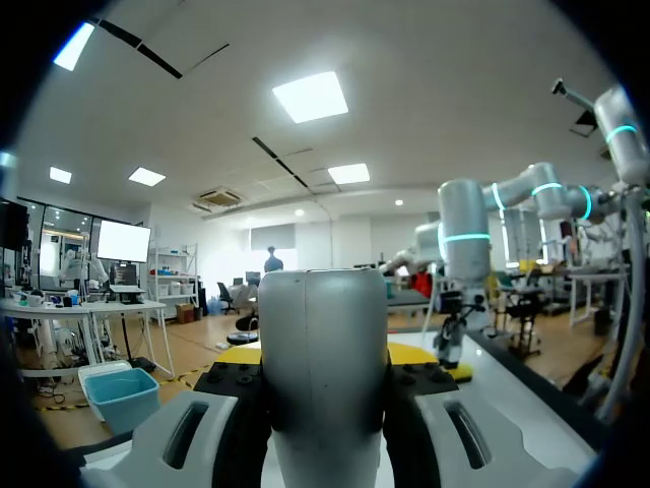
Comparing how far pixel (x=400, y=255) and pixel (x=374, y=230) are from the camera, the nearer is pixel (x=400, y=255).
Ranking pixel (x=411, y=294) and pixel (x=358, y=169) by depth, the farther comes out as pixel (x=358, y=169).
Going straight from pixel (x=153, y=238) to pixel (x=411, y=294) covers 4.9 m.
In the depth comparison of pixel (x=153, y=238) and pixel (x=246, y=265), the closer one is pixel (x=153, y=238).
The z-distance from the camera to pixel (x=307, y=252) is 5.1 m.
